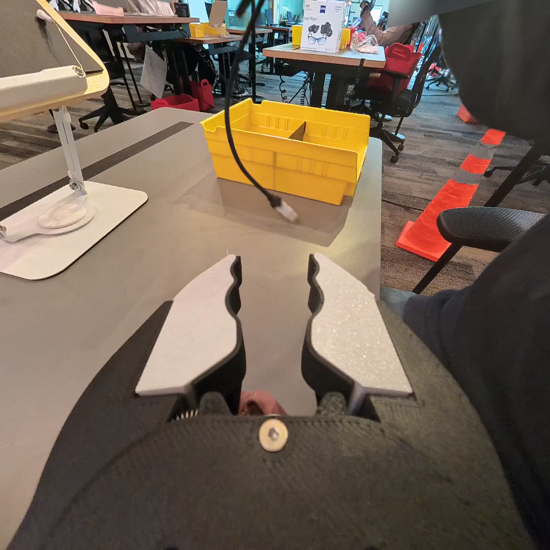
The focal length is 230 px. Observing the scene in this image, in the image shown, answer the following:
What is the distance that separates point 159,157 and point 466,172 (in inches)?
52.75

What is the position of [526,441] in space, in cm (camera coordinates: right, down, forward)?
(16.7, 11.0, 15.3)

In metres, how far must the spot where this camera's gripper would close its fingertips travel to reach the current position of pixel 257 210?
0.299

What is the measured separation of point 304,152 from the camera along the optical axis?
1.244ft

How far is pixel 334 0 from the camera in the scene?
1.365m

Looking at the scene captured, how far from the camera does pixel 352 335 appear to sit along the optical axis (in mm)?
76

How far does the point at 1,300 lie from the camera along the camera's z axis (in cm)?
27.2

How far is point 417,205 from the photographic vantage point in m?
1.784

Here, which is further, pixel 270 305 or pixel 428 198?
pixel 428 198

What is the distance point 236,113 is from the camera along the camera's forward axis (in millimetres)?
507

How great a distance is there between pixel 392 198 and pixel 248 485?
213.7cm

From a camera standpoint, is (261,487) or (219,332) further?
(219,332)

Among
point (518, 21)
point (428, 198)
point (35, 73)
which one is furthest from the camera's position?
point (428, 198)

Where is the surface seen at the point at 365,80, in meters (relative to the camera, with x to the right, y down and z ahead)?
(0.800, -1.726, 2.043)

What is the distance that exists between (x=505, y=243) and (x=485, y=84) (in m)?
0.178

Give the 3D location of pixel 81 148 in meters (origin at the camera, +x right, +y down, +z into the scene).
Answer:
(-0.468, -0.306, 0.558)

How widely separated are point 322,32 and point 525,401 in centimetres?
207.2

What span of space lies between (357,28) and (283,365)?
2.690 m

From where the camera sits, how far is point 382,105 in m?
2.127

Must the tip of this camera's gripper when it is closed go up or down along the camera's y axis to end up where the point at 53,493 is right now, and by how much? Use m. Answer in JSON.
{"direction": "down", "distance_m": 0.052}

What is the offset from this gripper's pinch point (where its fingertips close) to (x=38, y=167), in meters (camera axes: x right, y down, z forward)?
(-0.499, -0.216, 0.345)

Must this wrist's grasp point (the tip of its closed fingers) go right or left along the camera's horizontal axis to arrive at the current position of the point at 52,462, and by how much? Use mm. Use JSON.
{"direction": "left", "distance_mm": 47}

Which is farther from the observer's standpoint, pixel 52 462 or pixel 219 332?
pixel 219 332

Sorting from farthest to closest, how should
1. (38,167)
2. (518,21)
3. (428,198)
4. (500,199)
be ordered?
(428,198), (500,199), (38,167), (518,21)

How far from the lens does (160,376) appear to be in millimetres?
64

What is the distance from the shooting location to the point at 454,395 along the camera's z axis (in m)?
0.060

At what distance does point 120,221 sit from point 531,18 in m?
0.530
